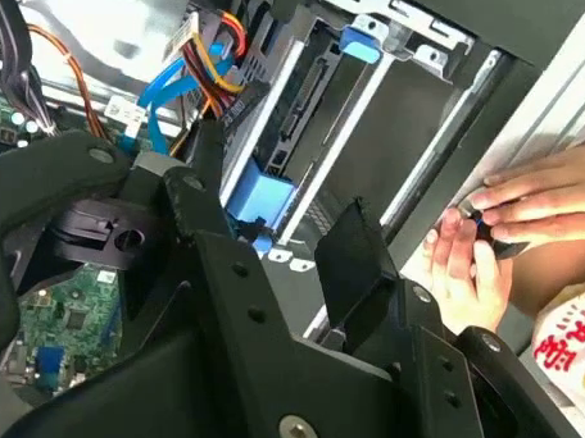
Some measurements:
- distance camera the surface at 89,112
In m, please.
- 0.302 meters
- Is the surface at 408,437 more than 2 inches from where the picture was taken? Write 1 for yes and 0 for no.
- 1
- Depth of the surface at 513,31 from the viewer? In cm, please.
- 22.0 centimeters
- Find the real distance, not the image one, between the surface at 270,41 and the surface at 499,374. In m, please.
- 0.190 meters
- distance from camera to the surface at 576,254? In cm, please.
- 72.8 centimeters
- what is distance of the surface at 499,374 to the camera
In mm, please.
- 109 millimeters
